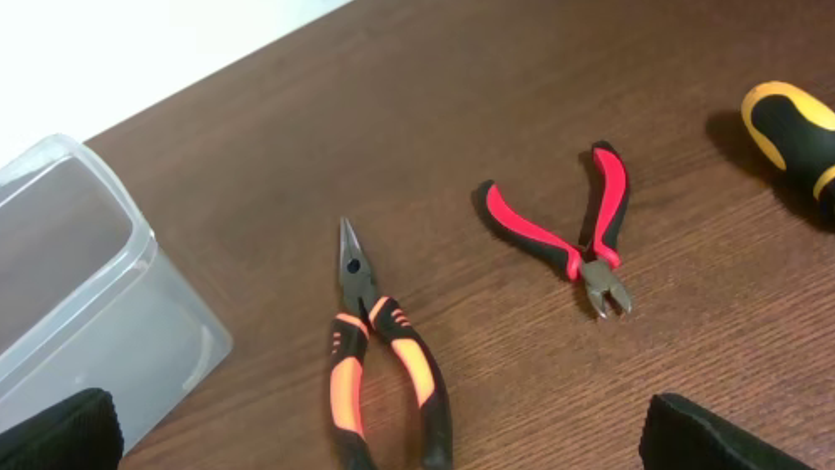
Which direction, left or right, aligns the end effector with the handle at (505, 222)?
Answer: The answer is right.
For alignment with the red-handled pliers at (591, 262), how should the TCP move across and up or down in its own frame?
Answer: It's 9.8 centimeters to the right and 5.3 centimeters down.
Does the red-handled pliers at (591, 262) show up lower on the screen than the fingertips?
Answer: No.
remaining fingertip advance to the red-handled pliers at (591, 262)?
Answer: Estimated 15.2 centimeters.
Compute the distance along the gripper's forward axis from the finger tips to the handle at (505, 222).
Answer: 18.9 centimeters or so.
